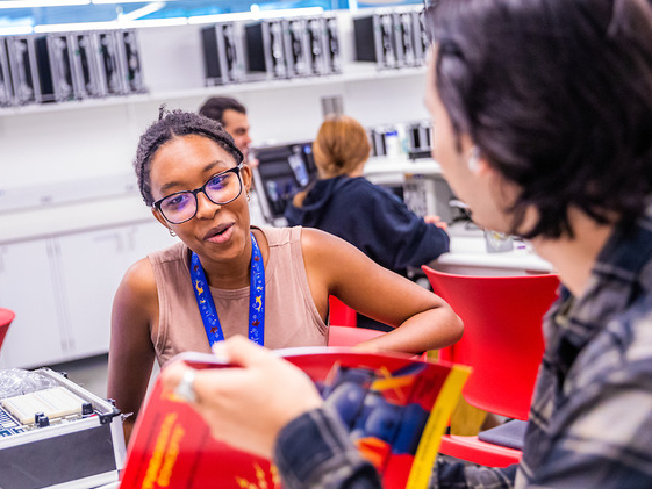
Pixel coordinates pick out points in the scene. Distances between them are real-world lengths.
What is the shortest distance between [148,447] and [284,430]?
24 centimetres

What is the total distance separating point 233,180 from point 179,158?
0.11 metres

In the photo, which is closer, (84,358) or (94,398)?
(94,398)

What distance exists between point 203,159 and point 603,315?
101cm

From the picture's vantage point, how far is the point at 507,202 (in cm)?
72

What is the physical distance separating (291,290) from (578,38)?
109cm

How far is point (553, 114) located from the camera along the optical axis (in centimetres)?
65

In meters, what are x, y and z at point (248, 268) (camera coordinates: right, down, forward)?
(-0.16, 0.05, 1.67)

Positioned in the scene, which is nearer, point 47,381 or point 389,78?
point 47,381

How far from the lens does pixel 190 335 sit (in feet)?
5.24

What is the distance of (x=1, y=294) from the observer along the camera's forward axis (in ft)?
15.9

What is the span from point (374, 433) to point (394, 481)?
0.26 feet

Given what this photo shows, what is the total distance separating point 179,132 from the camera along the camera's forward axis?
1.60 metres

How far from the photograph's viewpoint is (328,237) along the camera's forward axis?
1.76 m

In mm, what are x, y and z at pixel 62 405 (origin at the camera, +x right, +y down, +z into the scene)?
(-408, 250, 1243)

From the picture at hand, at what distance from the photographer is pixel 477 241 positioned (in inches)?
144

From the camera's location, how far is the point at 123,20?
5.32m

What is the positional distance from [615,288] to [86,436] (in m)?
0.81

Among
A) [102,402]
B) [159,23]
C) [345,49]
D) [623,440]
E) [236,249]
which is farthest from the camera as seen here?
[345,49]

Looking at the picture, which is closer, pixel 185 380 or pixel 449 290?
pixel 185 380

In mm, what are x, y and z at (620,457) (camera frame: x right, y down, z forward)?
(212, 153, 597)

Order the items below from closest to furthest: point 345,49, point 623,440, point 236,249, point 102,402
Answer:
1. point 623,440
2. point 102,402
3. point 236,249
4. point 345,49

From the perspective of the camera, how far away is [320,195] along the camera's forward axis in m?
3.25
